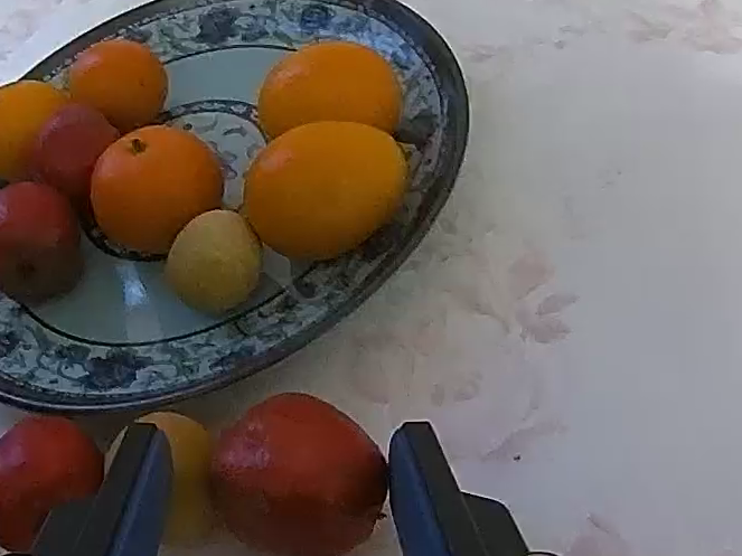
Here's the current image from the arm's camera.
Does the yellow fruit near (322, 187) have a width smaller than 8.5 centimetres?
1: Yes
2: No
1
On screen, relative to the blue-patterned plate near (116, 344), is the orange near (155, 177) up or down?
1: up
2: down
1
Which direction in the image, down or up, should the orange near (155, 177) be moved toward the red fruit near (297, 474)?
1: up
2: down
2
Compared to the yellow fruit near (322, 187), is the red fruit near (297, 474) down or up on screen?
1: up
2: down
2
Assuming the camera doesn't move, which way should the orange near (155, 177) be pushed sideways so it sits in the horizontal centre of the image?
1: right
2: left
1
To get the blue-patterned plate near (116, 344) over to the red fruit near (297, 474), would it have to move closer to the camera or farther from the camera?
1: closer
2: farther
1
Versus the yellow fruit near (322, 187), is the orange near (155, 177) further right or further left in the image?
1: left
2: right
1
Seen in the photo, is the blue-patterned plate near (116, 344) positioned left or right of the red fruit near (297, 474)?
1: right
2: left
2
